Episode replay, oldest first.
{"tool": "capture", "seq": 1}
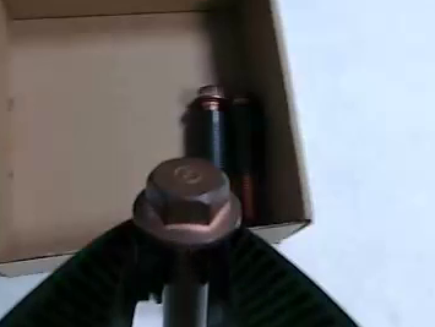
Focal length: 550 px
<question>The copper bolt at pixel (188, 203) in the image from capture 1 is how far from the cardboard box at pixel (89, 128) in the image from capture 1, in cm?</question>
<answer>22.4 cm</answer>
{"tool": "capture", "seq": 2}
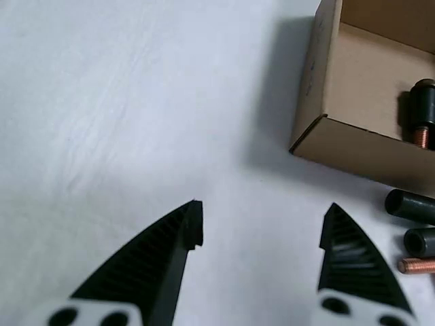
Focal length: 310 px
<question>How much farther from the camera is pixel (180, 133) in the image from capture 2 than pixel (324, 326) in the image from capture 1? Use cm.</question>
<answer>13.0 cm</answer>
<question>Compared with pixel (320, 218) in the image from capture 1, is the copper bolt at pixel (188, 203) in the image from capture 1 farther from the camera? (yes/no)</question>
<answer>No</answer>
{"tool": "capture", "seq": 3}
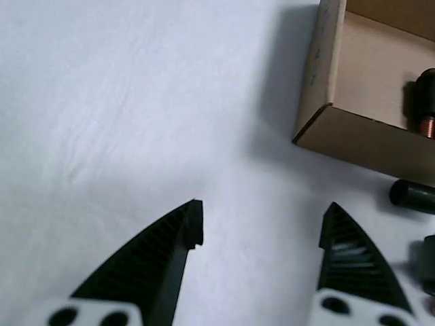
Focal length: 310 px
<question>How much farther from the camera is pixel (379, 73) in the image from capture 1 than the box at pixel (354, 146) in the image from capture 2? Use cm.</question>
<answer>17.2 cm</answer>
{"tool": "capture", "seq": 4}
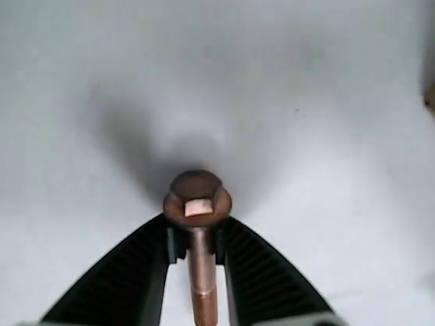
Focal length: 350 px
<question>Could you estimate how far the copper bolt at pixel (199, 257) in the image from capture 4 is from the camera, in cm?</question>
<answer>12.3 cm</answer>
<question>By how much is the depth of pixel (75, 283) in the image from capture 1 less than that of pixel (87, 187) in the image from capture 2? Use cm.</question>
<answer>8.7 cm</answer>
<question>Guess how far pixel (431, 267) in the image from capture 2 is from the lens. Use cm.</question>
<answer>19.2 cm</answer>
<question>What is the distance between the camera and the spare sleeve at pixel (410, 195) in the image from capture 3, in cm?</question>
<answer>20.3 cm</answer>
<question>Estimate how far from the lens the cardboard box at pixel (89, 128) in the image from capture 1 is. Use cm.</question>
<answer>32.4 cm</answer>
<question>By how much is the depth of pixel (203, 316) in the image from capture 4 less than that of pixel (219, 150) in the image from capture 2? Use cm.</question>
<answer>8.1 cm</answer>
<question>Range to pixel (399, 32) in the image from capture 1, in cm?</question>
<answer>38.3 cm</answer>
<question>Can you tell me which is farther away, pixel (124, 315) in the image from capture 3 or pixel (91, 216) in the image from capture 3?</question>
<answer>Pixel (91, 216) in the image from capture 3</answer>
